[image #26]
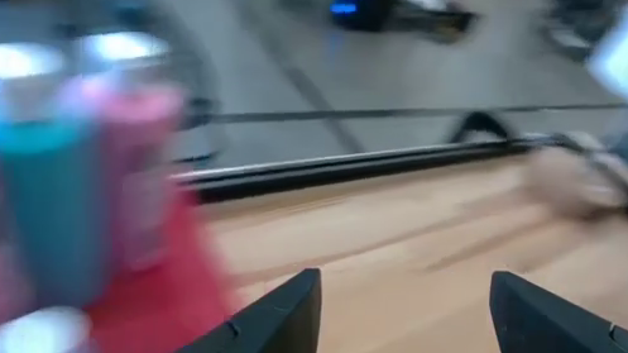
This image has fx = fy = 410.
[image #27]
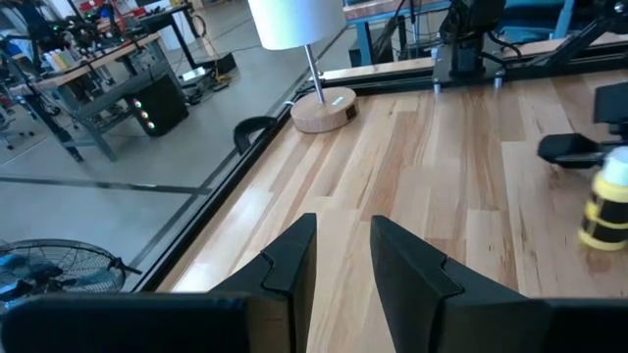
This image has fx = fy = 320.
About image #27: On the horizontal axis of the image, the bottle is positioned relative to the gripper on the right.
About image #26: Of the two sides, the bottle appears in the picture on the left.
